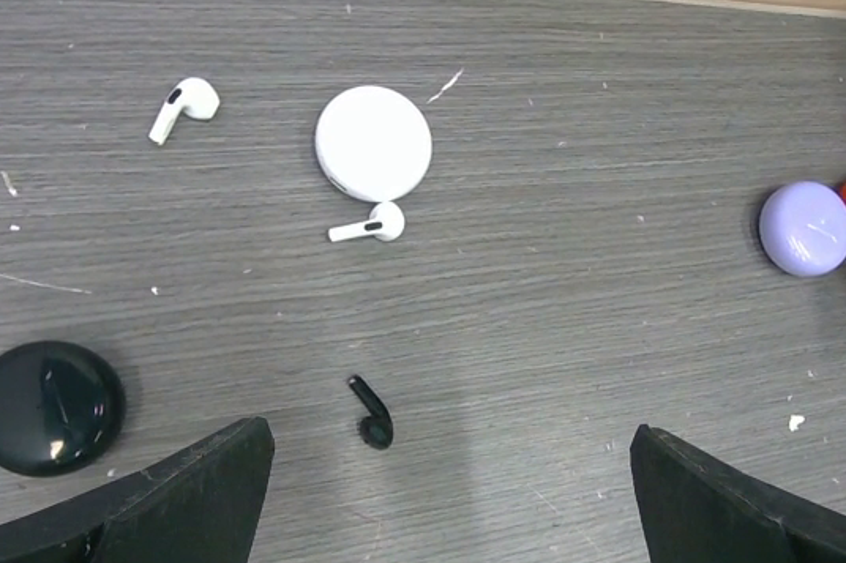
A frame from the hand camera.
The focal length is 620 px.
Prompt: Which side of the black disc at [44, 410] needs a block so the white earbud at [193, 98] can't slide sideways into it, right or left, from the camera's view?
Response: right

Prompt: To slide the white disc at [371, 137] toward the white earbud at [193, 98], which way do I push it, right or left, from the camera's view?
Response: left

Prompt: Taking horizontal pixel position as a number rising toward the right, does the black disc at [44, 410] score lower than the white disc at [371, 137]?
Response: yes

